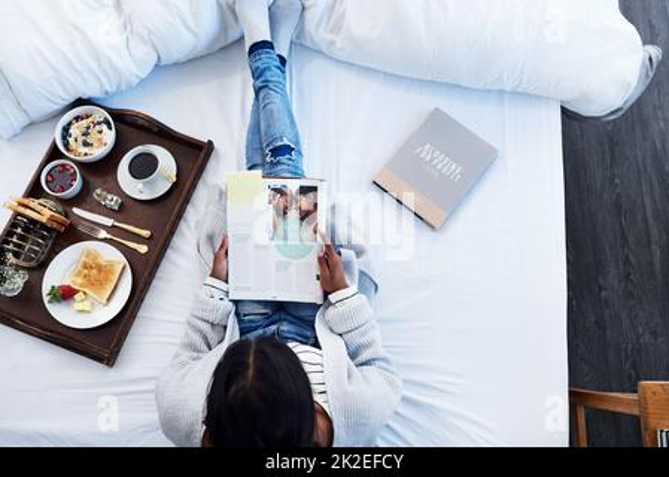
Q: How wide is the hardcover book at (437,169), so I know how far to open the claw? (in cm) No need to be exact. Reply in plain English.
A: Width-wise, the hardcover book at (437,169) comes in at 20 cm.
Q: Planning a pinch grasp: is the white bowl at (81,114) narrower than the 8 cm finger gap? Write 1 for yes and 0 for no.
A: 0
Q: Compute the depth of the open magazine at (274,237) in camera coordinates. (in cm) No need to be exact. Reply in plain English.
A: The distance between the lens and the open magazine at (274,237) is 198 cm.
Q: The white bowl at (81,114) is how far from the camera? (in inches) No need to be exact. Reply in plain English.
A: Looking through the camera, the white bowl at (81,114) is about 82 in away.
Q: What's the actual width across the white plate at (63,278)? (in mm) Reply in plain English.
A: In reality, the white plate at (63,278) is 217 mm wide.
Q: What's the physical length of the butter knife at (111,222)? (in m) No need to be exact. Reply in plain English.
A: Judging from the image, the butter knife at (111,222) is about 0.20 m long.
